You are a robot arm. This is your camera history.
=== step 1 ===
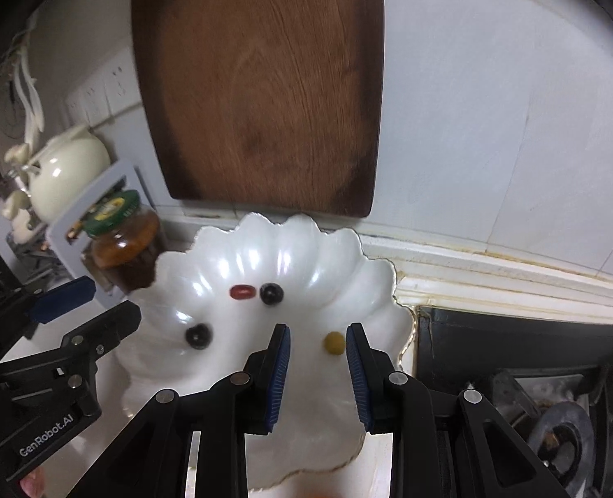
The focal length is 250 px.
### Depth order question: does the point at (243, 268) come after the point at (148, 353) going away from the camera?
yes

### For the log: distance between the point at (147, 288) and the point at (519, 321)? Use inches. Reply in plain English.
18.0 in or so.

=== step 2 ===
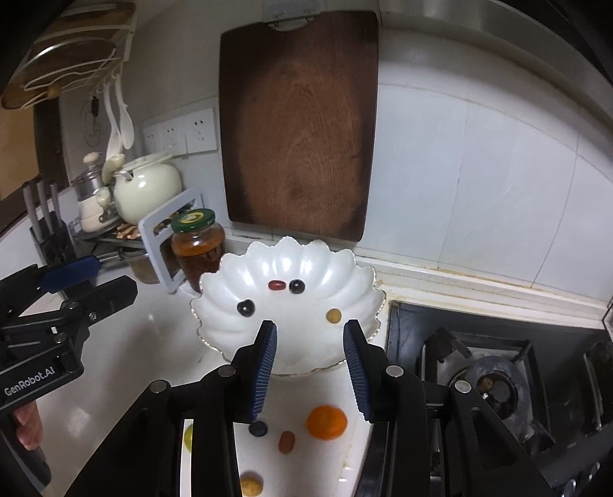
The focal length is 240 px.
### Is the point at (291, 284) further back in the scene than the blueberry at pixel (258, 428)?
yes

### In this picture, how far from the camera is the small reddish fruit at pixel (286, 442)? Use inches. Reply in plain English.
8.3 in, roughly.

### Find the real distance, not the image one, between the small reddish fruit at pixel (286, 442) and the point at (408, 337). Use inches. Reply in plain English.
Just about 9.4 in.

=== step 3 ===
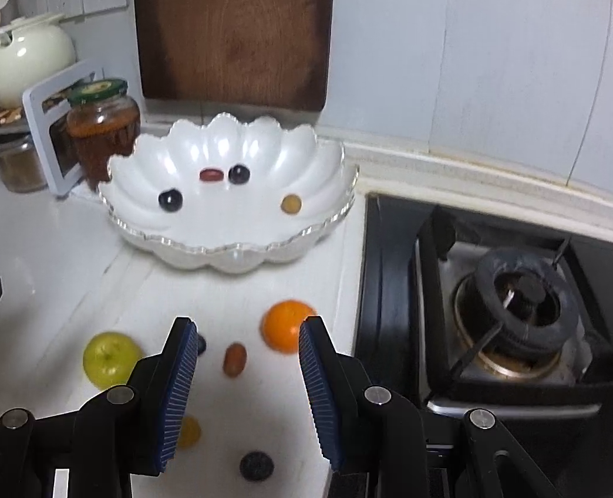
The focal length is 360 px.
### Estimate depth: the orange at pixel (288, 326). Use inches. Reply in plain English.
Maybe 10.8 in.

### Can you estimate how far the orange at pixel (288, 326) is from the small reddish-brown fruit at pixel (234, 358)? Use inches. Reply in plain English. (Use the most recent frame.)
About 1.9 in apart.

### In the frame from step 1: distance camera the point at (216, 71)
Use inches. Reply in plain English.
Its depth is about 7.3 in.

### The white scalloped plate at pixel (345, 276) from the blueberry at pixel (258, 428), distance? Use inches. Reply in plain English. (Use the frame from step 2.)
I'd say 11.3 in.

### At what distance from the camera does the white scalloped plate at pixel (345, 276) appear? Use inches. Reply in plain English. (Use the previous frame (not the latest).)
Depth: 16.4 in.

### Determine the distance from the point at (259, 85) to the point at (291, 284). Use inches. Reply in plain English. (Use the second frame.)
It's about 13.6 in.

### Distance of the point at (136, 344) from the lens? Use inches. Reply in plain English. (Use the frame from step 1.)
8.1 in.

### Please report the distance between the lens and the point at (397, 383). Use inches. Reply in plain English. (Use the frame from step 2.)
Its depth is about 2.7 in.

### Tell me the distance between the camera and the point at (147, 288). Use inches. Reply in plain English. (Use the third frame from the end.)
9.7 in from the camera.

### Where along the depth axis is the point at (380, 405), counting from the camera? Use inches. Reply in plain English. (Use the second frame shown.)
Around 2.5 in.

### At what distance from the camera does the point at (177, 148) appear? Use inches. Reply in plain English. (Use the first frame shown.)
That's 10.1 in.

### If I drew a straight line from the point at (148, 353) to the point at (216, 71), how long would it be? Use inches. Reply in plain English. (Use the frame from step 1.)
It comes to 11.2 in.

